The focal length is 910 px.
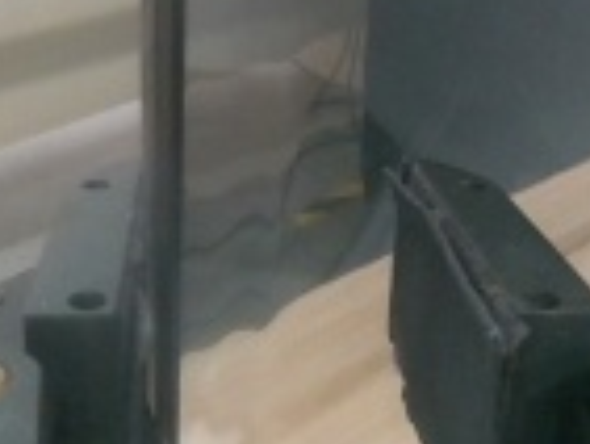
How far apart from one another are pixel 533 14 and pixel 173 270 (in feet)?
0.208

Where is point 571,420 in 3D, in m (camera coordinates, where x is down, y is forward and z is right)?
(0.016, 0.078, 0.022)

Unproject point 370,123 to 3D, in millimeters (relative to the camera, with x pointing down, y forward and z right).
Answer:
(-11, 100, 8)

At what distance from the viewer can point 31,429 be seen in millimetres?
64

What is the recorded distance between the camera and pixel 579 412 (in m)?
0.077

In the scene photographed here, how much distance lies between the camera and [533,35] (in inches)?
4.87

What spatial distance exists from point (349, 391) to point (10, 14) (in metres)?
1.325

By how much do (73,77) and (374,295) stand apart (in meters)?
1.401

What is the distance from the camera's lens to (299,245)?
9.7 cm

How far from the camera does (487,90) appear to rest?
120 millimetres

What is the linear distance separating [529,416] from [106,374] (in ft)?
0.114

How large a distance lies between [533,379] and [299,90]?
3.5 cm

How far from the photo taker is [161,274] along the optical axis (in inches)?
3.38

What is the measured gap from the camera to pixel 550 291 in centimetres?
7.8

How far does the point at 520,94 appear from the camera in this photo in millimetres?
128

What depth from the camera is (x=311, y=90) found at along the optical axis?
9.2 cm

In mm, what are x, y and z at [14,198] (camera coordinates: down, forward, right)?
(-43, 1681, -535)

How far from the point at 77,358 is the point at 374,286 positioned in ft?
0.157
